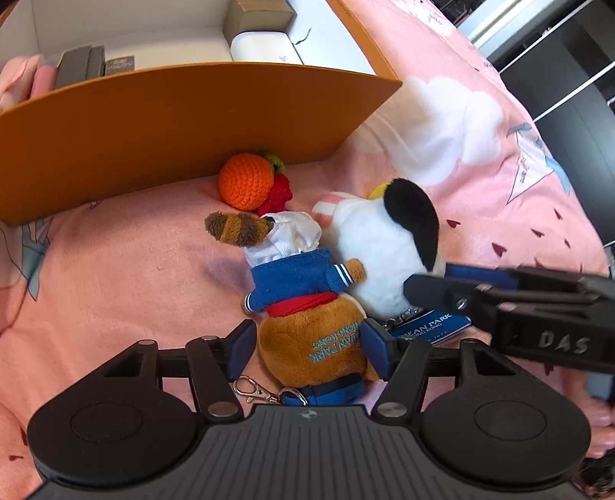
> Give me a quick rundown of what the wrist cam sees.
A black gripper is over a couple of plush toys with metal clips, lying on a patterned fabric. An open box with a few small items in it sits behind them. More black hardware comes in from the right edge.
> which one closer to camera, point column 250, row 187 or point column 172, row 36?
point column 250, row 187
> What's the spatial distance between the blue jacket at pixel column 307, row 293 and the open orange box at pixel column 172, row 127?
120 millimetres
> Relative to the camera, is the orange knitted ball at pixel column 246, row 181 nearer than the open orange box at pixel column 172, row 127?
no
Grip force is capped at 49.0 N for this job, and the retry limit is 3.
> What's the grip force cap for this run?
49.0 N
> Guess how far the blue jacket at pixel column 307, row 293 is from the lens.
148 millimetres
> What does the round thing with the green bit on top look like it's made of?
It looks like knitted or crocheted yarn.
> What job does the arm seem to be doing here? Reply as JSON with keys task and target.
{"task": "apparently picking up a plush toy", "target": "brown plush in a sailor outfit"}
